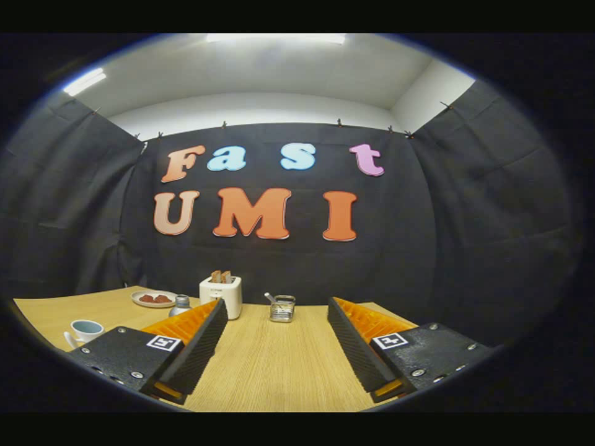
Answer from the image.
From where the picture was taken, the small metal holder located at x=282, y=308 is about 24.2in away.
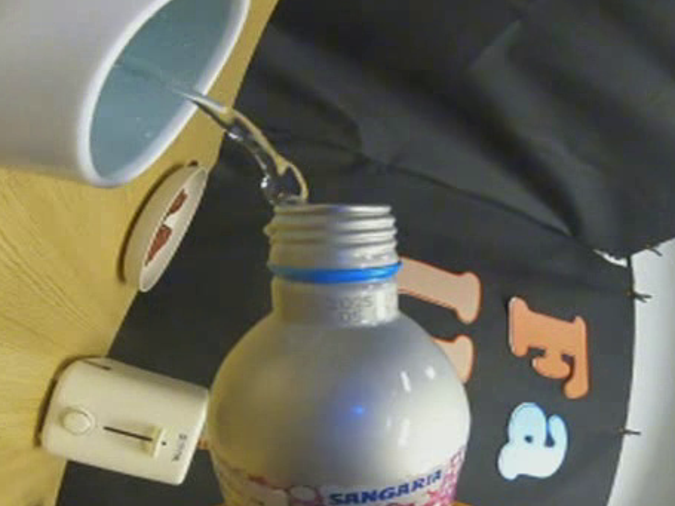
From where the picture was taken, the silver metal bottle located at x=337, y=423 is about 3.5in away.
